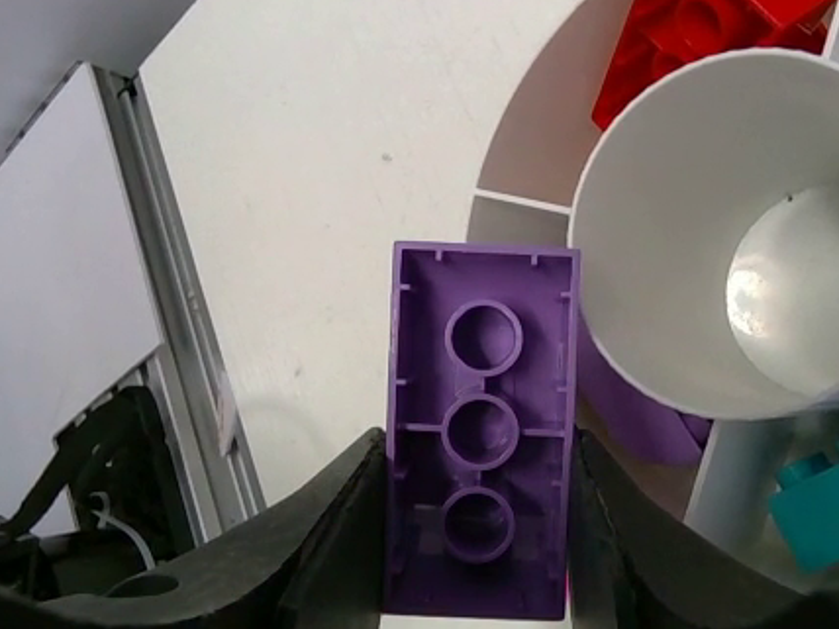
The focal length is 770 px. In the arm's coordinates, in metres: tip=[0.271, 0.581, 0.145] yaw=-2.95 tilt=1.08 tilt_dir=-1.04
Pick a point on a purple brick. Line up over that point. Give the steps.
Purple brick: at (485, 316)
Spot straight below the gripper: (481, 447)
Offset right in the image: about 0.008 m
Offset up in the image: about 0.024 m
Image right, in the arm's axes = (cos(yaw), sin(yaw)) = (cos(-2.95), sin(-2.95)) = (-0.982, -0.190)
Image up, in the arm's axes = (-sin(yaw), cos(yaw)) = (0.190, -0.982)
Move = offset right * image right + offset up * image up = 0.008 * (-0.982, -0.190) + 0.024 * (0.190, -0.982) = (-0.003, -0.025) m
Target = tip + move = (0.271, 0.581) + (-0.003, -0.025) = (0.268, 0.556) m
Length of the move = sqrt((-0.003)^2 + (-0.025)^2) = 0.025 m
Already lined up (within 0.02 m)? 0.025 >= 0.02, so no
